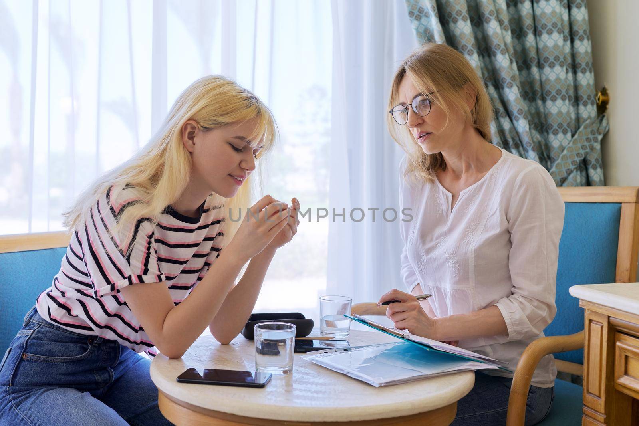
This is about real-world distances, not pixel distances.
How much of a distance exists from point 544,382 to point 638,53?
145cm

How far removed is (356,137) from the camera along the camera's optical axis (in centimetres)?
246

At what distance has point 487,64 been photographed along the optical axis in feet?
7.88

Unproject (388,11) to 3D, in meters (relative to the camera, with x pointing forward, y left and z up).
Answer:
(2.48, -0.33, 0.97)

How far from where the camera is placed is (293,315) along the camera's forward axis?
1.49m

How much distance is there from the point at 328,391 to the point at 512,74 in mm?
1845

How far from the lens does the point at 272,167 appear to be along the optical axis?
2.29 meters

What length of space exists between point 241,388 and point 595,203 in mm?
1422

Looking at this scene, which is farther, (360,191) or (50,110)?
(360,191)

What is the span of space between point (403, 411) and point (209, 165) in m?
0.77

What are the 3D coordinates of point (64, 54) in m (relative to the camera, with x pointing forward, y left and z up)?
(1.86, 0.92, 0.57)

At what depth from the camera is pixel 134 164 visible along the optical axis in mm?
1349

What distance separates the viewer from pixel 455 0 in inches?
89.9

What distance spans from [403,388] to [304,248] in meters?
1.42

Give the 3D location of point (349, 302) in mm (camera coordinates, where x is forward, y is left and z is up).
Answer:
(1329, -77, -230)

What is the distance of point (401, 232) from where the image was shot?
1838 mm

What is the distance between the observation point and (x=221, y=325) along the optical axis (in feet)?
4.42

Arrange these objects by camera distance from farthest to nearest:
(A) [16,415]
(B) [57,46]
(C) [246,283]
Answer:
1. (B) [57,46]
2. (C) [246,283]
3. (A) [16,415]

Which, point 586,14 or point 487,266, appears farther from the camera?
point 586,14

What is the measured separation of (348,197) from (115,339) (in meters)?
1.32

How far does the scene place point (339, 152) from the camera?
94.0 inches

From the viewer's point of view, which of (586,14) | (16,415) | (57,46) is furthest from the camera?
(586,14)

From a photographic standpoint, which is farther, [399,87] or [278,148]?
[278,148]
